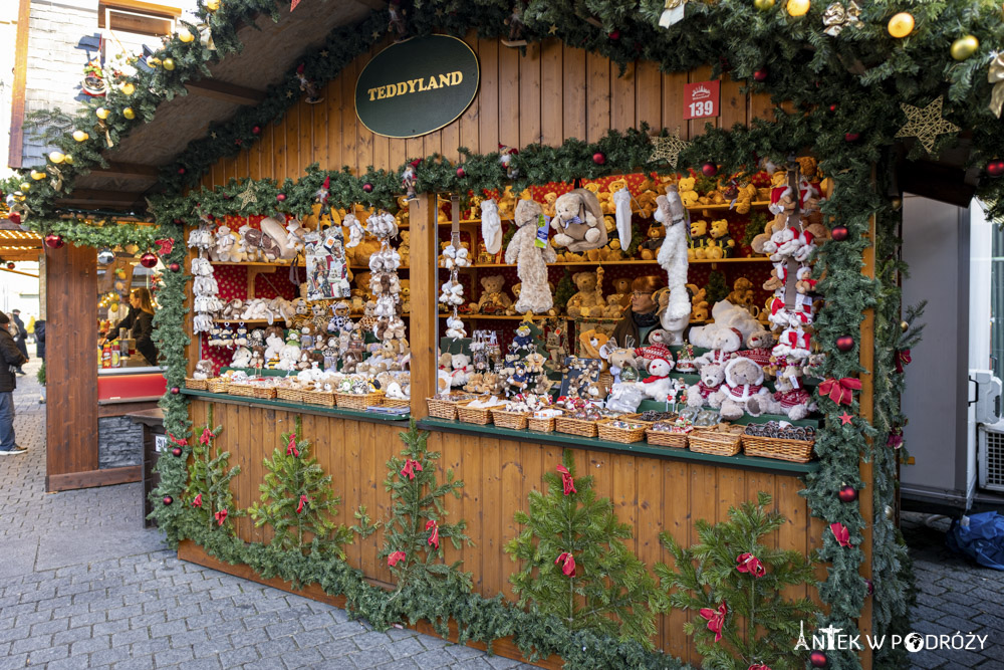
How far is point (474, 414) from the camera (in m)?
4.027
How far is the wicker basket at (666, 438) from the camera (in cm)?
338.3
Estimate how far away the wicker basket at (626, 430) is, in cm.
352.1
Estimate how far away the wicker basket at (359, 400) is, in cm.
462.5
